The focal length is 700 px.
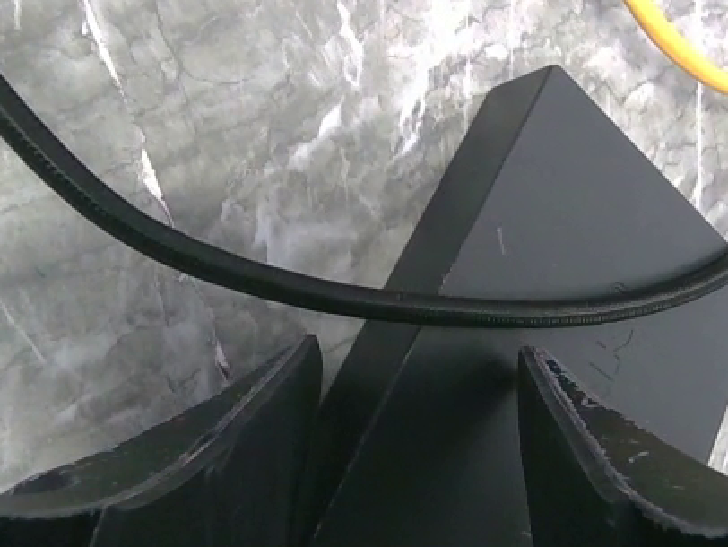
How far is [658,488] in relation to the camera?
0.238 feet

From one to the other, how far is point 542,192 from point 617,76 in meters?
0.074

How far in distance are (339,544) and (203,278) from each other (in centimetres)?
5.8

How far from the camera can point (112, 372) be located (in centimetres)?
13.9

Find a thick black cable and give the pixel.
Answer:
(140, 228)

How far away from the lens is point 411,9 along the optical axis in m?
0.172

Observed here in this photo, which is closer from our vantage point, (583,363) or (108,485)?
(108,485)

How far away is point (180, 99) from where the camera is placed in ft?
0.479

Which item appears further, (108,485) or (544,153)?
(544,153)

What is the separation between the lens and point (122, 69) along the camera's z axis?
0.141m

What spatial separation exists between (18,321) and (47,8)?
5.8 centimetres

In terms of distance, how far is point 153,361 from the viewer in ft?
0.466

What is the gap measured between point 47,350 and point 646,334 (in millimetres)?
133

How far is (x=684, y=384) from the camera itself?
17.6 centimetres

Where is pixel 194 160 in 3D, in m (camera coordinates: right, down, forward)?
(-0.034, -0.023, 0.147)

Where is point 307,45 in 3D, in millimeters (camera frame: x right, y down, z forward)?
(-12, -51, 159)

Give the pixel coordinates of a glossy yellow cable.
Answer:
(678, 40)

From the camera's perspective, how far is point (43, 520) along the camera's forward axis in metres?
0.054

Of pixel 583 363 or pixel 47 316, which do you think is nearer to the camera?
pixel 47 316
